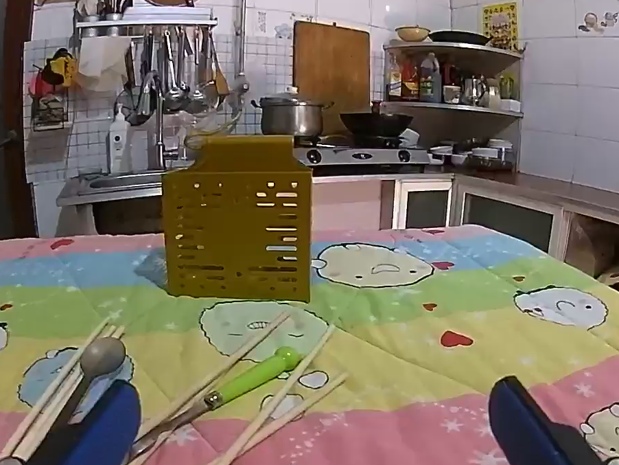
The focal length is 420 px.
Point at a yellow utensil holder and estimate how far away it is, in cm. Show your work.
Location: (236, 212)
Endpoints: (162, 216), (310, 219)
Size in the image = √((310 − 162)² + (219 − 216)²) = 148 px
Physical size ≈ 15.1 cm
Depth = focal length × physical size ÷ size in the image = 420 × 15.1 ÷ 148 = 42.9 cm
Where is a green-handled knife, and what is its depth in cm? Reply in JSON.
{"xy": [285, 358], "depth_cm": 30.8}
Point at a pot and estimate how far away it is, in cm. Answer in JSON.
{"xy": [285, 113], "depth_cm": 152.3}
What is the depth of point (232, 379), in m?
0.28
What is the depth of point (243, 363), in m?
0.31
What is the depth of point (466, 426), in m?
0.23
